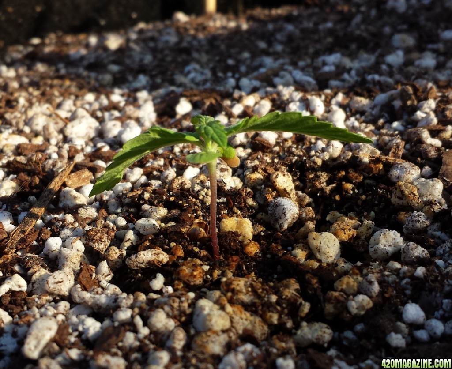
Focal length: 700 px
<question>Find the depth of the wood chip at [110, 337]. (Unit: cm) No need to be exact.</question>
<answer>around 12 centimeters</answer>
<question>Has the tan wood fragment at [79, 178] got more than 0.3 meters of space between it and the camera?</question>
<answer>no</answer>
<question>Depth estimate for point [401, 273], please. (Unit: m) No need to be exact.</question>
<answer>around 0.13 meters</answer>
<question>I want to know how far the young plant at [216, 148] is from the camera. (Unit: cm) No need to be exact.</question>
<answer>around 13 centimeters</answer>
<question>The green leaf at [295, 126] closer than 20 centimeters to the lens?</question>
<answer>yes</answer>
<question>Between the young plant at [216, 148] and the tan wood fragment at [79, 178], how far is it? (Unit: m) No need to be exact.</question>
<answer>around 0.04 meters</answer>
